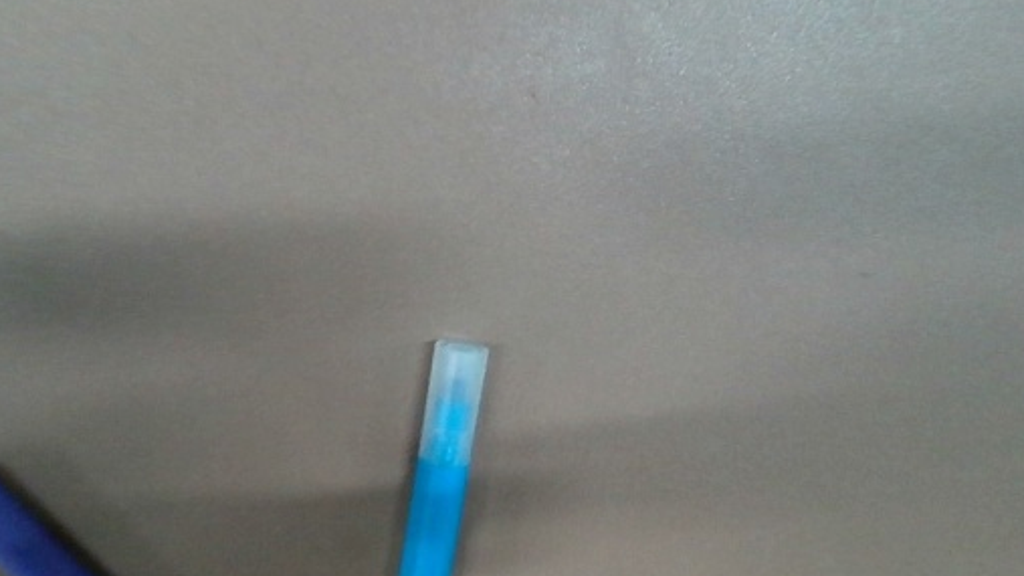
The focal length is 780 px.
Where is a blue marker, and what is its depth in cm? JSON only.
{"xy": [457, 378], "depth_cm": 22.6}
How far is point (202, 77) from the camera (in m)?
0.212
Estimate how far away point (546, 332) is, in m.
0.230
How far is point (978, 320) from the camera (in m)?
0.231
